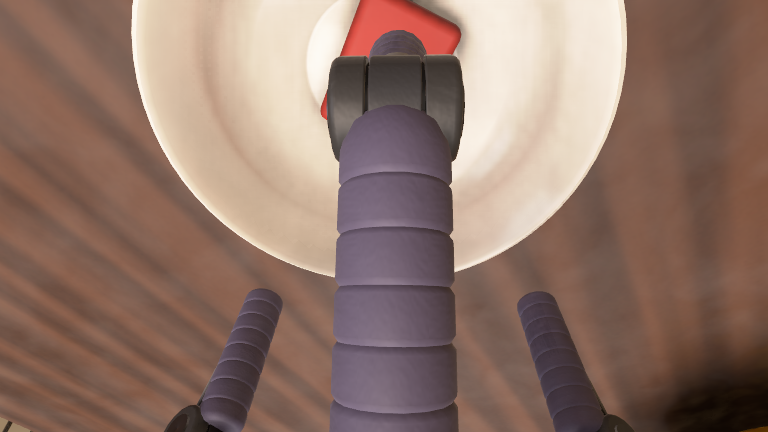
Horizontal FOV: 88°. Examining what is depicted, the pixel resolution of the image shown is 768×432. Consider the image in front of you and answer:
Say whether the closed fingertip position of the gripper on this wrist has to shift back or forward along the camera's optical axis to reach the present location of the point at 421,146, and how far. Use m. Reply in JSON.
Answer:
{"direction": "back", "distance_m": 0.089}

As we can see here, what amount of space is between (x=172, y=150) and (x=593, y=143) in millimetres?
142

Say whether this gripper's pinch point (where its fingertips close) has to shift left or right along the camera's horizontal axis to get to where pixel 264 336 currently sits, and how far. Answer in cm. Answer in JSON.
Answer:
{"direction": "left", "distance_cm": 4.5}

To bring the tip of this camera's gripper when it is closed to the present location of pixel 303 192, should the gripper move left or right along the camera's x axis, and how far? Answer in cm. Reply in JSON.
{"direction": "left", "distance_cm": 4.2}

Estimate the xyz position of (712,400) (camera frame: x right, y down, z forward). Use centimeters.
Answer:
(26.5, 14.9, 32.3)

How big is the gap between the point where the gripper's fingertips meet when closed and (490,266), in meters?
0.127

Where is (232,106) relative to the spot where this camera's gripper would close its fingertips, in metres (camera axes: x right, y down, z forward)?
(-0.066, -0.052, 0.028)

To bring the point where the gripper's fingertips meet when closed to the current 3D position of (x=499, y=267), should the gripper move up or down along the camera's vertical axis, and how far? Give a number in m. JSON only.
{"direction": "down", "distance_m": 0.023}

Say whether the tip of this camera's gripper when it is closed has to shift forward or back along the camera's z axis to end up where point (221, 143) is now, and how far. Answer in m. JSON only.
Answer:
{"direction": "forward", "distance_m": 0.025}

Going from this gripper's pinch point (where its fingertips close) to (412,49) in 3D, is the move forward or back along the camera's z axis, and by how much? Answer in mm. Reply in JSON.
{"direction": "back", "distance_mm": 53}

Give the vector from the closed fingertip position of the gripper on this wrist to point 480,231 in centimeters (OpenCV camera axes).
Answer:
(3.6, -0.1, 3.5)

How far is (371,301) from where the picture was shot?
0.040m

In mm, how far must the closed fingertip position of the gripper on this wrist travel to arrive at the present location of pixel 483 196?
59

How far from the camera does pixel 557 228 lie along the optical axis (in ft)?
0.730

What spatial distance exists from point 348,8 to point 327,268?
0.104 meters

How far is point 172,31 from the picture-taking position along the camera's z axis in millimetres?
124

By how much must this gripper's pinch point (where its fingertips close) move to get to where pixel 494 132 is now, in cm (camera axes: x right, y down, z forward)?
(4.2, -4.3, 3.8)

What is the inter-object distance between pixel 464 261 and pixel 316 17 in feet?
0.370

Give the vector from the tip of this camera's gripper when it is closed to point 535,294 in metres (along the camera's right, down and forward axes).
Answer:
(0.049, 0.020, 0.009)

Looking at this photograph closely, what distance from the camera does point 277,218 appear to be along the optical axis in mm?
172
